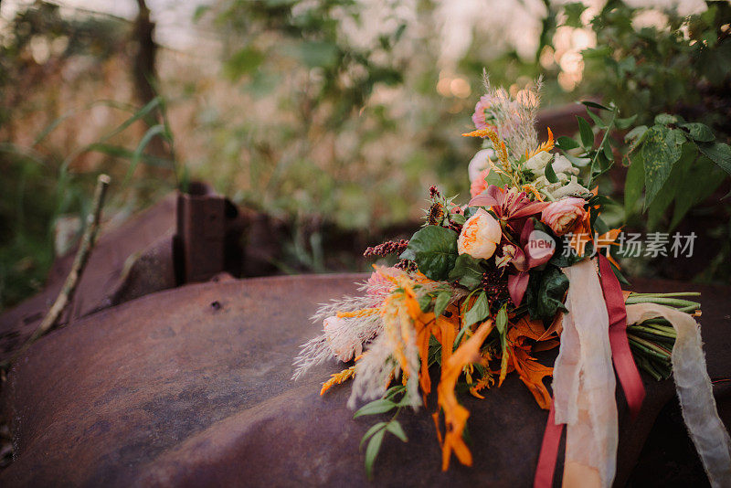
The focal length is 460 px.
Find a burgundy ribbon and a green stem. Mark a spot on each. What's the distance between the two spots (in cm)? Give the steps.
Burgundy ribbon: pixel (620, 340), depth ≈ 47.8 cm
Green stem: pixel (600, 146), depth ≈ 52.9 cm
Difference in the image plane ≈ 21.1 cm
Depth difference = 52.9 − 47.8 = 5.1 cm
Total distance = √(difference in the image plane² + depth difference²) = √(21.1² + 5.1²) = 21.7 cm
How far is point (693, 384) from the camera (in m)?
0.453
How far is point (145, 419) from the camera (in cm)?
46.8
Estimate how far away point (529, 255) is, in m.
0.475
